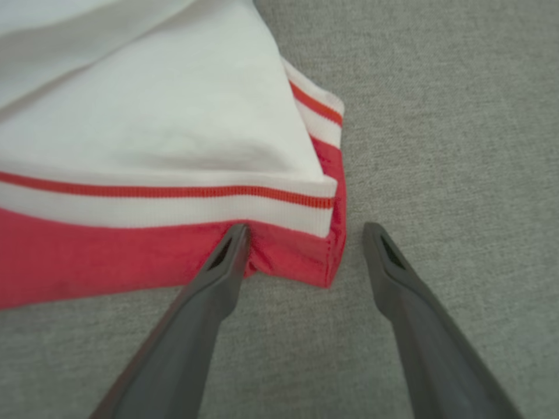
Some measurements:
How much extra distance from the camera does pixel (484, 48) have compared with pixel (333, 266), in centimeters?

Around 2.8 centimetres.

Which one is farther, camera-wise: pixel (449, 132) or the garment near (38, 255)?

Pixel (449, 132).

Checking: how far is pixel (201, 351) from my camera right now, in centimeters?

Around 6.7 centimetres.

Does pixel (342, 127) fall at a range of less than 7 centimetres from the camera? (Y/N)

N.

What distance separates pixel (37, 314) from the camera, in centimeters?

Around 9.3 centimetres.

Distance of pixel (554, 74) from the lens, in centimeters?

Around 12.3 centimetres.

